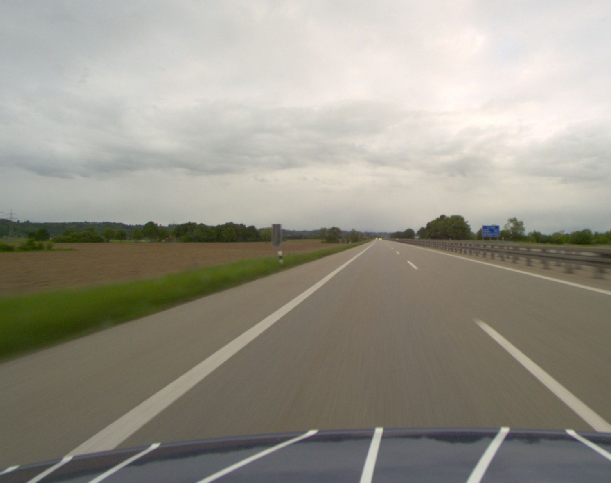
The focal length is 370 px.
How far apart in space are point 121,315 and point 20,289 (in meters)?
20.4

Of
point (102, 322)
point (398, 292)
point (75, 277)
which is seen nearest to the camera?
point (102, 322)

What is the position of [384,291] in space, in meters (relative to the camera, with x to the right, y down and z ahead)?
(2.45, 1.51, 10.93)

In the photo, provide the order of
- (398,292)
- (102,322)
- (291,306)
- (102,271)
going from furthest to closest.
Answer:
(102,271), (398,292), (291,306), (102,322)

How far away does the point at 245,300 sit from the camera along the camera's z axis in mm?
11159

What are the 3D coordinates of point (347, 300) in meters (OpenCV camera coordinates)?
(1.22, 1.60, 10.03)

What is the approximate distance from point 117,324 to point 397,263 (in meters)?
17.0

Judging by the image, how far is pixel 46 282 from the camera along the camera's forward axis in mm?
28326

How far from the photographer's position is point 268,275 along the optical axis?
59.3ft

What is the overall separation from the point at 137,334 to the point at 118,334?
43 cm

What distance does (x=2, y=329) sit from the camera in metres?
6.94

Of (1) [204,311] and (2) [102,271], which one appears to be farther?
(2) [102,271]

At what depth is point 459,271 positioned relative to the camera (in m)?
15.5

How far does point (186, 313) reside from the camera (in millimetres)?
9793

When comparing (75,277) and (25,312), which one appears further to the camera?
(75,277)

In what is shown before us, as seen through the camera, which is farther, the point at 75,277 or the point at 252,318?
the point at 75,277

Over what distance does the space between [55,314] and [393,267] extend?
1445 cm

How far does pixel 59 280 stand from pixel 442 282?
2785cm

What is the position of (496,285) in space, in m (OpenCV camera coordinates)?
(5.99, 1.39, 10.69)

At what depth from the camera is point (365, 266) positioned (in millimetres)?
21840

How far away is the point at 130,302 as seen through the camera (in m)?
9.53

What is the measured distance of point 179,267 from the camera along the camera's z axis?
138 ft

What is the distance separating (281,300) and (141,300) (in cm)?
335
